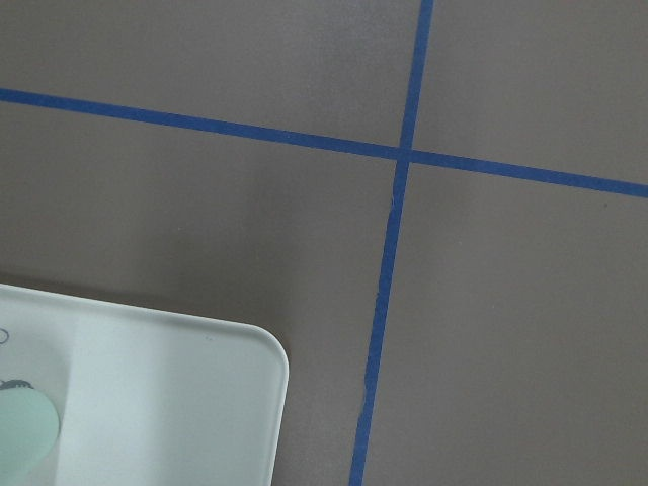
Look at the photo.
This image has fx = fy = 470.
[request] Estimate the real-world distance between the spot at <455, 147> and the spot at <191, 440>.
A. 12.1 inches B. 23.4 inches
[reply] A. 12.1 inches
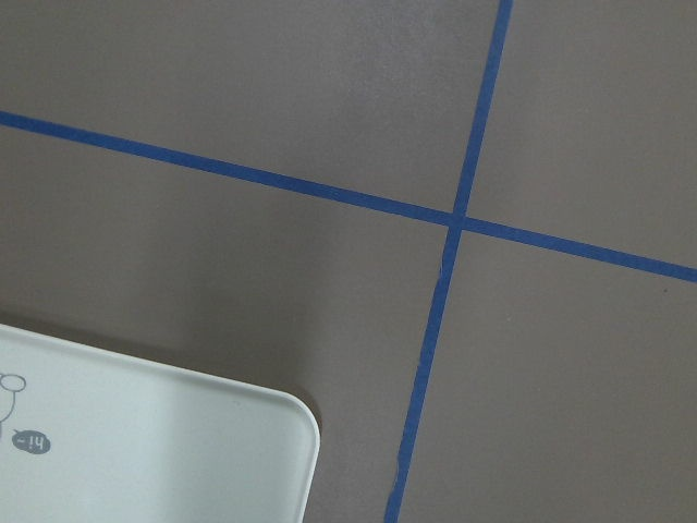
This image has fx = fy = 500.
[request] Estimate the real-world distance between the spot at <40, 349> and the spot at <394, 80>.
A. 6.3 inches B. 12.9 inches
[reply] B. 12.9 inches
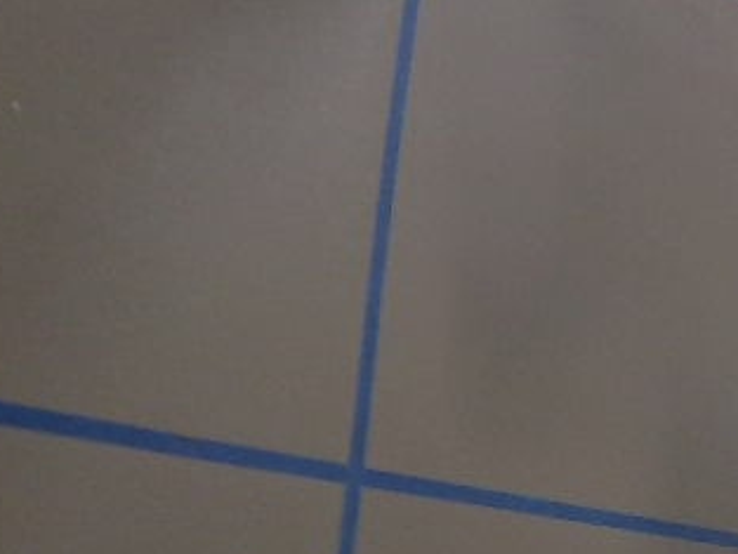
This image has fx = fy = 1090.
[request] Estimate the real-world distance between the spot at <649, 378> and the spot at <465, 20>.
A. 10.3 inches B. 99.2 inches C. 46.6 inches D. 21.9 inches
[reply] A. 10.3 inches
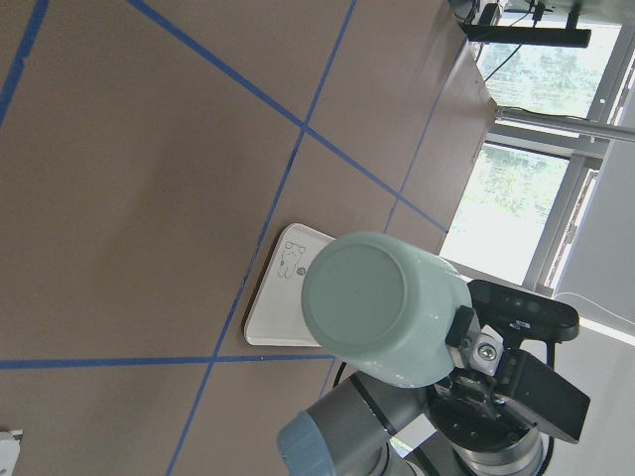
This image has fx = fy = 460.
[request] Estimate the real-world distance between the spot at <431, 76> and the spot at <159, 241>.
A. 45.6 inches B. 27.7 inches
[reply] B. 27.7 inches
